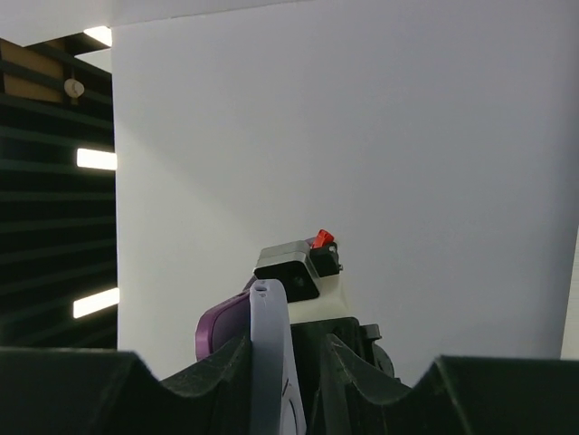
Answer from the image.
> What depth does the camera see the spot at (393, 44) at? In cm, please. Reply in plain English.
The distance from the camera to the spot at (393, 44) is 56.9 centimetres.
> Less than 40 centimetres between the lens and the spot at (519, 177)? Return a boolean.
false
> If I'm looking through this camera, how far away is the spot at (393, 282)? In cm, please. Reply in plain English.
The z-distance from the camera to the spot at (393, 282) is 58.3 centimetres.
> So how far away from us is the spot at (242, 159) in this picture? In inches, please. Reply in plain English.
In this image, the depth of the spot at (242, 159) is roughly 25.2 inches.
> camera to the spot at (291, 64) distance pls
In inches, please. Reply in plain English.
The camera is separated from the spot at (291, 64) by 23.9 inches.
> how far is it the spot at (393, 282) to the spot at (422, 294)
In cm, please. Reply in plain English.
Between the spot at (393, 282) and the spot at (422, 294), the distance is 4.9 centimetres.
